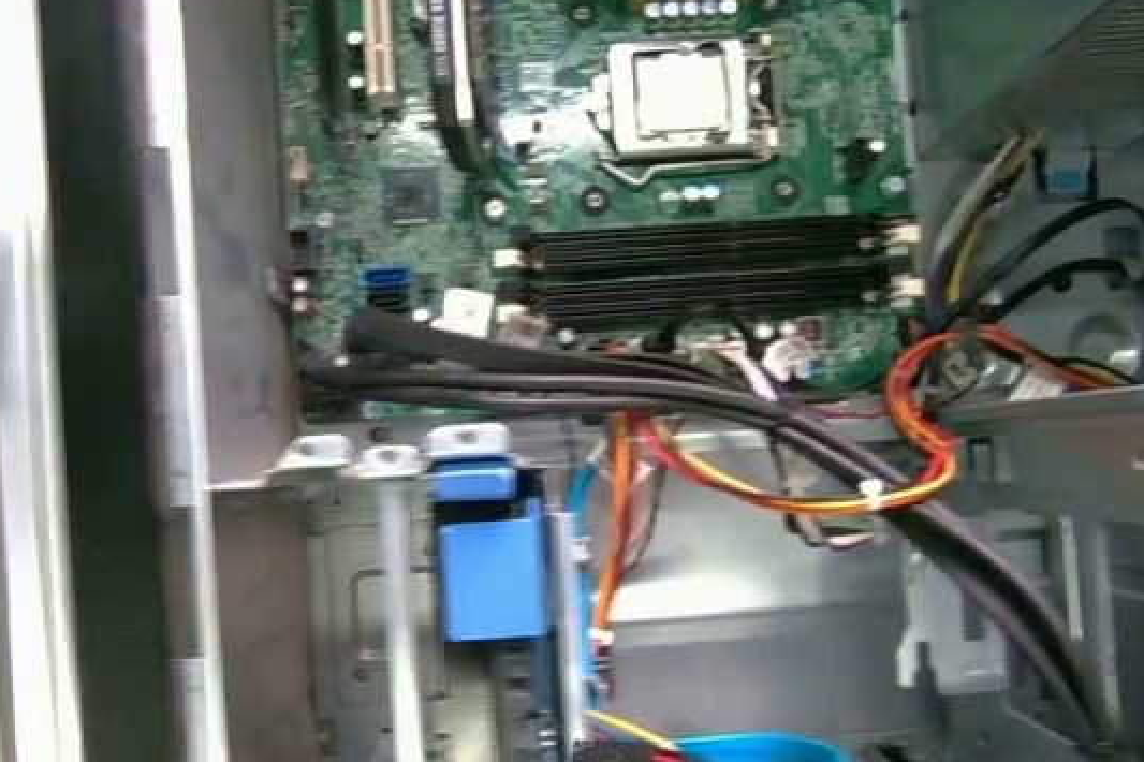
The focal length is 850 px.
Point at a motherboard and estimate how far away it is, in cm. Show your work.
Pixel: (572, 134)
Edges: (286, 155), (904, 155)
Apparent span = 904 - 286 = 618 px
Real span ≈ 24.5 cm
Depth = focal length · real span / apparent span = 850 · 24.5 / 618 = 33.7 cm
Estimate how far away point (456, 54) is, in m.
0.264
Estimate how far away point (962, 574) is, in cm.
24.4
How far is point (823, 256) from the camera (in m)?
0.333
